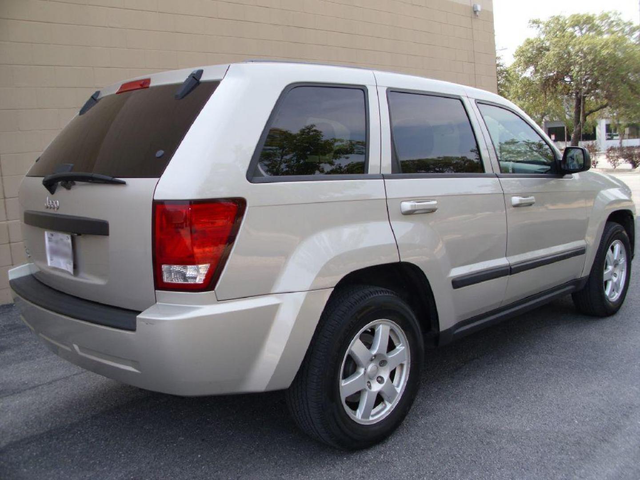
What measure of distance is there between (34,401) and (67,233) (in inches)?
60.3

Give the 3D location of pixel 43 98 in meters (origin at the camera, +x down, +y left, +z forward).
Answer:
(-1.54, 3.02, 6.30)

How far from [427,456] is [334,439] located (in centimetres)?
48

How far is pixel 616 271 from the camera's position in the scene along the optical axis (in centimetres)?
497

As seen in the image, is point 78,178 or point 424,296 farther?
point 424,296

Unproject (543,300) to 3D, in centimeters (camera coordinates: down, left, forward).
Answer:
(43, -160, 413)

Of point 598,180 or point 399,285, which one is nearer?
point 399,285

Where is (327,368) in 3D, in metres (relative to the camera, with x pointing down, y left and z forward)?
(0.58, -0.03, 2.58)

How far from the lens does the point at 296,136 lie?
2.68m

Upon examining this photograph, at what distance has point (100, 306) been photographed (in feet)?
8.39

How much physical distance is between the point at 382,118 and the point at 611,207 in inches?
106

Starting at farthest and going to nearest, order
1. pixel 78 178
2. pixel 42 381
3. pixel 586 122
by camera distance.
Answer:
pixel 586 122, pixel 42 381, pixel 78 178

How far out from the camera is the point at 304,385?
259cm

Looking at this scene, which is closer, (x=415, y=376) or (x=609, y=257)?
(x=415, y=376)

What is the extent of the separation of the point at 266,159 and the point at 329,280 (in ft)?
1.97

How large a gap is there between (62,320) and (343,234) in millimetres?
1352

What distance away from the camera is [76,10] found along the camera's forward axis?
6.52 metres

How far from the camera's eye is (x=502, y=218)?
360cm

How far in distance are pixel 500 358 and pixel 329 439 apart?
1.86m

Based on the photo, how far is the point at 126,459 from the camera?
2840 mm

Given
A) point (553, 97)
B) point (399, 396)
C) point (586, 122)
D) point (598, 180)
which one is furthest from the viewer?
point (586, 122)

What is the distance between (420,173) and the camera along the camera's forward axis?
3.17 m

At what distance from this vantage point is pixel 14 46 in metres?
6.10
